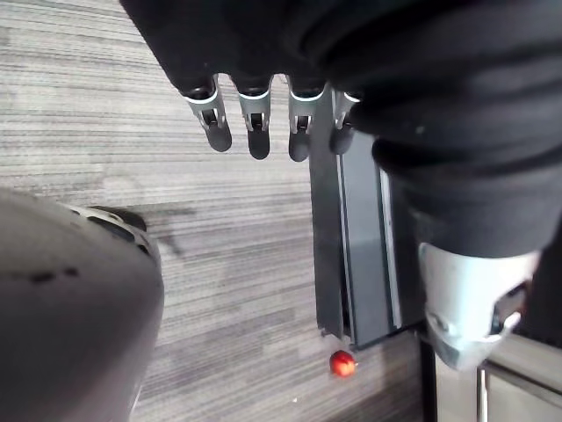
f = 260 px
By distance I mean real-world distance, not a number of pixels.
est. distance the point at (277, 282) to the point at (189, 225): 26 cm
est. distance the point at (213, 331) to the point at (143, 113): 50 cm
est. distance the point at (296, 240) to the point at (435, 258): 62 cm
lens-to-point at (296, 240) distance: 71 cm
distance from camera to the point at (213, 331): 61 cm
